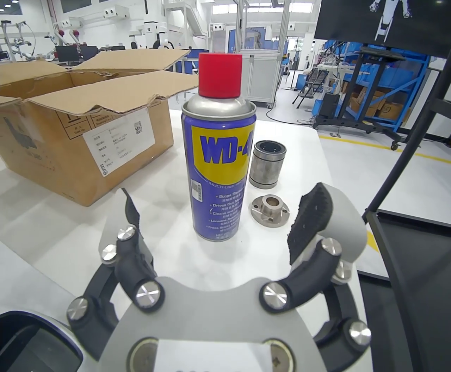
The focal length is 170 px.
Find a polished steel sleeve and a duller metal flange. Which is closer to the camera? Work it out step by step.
Polished steel sleeve: pixel (267, 163), depth ≈ 26.6 cm
Duller metal flange: pixel (270, 209), depth ≈ 23.0 cm
Compare the depths: 23.0 < 26.6
Closer: duller metal flange
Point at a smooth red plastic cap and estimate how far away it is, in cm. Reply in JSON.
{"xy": [221, 74], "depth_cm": 11.2}
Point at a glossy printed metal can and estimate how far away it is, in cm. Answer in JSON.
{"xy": [217, 169], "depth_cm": 14.6}
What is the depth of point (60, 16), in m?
4.408
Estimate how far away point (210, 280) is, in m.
0.179
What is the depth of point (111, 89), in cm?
19.0
